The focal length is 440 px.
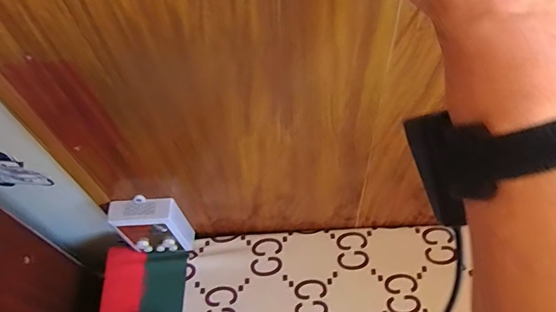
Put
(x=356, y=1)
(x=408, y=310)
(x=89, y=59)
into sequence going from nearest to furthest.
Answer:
(x=356, y=1) → (x=89, y=59) → (x=408, y=310)

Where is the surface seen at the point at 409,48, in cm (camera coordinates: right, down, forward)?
(10.8, -8.8, 35.7)

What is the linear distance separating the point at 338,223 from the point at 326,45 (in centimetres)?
35.5

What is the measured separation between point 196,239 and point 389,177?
0.988 feet

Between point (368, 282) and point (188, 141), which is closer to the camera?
point (188, 141)

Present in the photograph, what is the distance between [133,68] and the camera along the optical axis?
1.199ft

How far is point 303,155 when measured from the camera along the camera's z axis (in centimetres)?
48.8

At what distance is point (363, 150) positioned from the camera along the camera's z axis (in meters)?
0.479

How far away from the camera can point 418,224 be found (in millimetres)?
646

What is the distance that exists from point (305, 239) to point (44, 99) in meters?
0.398

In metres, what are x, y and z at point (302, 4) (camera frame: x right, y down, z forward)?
(0.018, -0.111, 0.318)

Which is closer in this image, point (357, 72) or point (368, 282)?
point (357, 72)

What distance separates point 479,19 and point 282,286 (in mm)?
492

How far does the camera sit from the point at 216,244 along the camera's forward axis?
0.649 meters

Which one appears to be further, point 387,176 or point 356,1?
point 387,176

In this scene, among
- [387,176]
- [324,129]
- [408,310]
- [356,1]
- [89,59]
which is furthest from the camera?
[408,310]

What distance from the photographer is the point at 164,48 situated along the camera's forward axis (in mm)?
347

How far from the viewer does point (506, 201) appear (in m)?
0.194

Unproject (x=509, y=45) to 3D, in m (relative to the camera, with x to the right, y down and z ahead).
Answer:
(0.102, -0.049, 0.192)

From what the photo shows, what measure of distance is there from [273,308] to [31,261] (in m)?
0.317

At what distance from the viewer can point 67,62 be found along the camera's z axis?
1.172 ft

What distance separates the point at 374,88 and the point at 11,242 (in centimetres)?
45.3

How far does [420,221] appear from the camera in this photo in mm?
643
